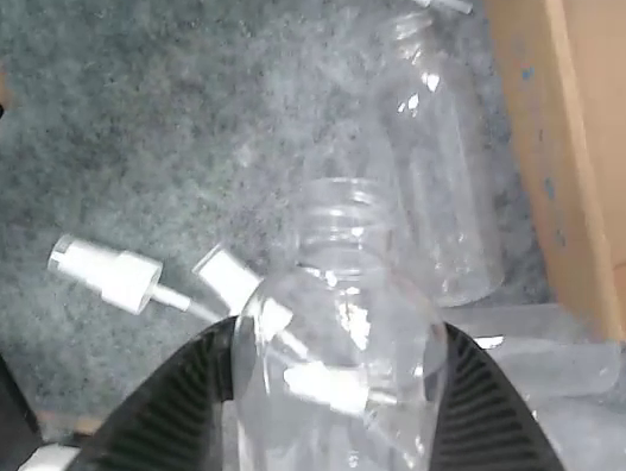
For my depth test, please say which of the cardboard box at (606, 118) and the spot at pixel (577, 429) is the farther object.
spot at pixel (577, 429)
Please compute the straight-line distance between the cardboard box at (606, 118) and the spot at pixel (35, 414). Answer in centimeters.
30.2
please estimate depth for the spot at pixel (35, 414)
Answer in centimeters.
26.2
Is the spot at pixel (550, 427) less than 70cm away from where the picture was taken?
Yes.
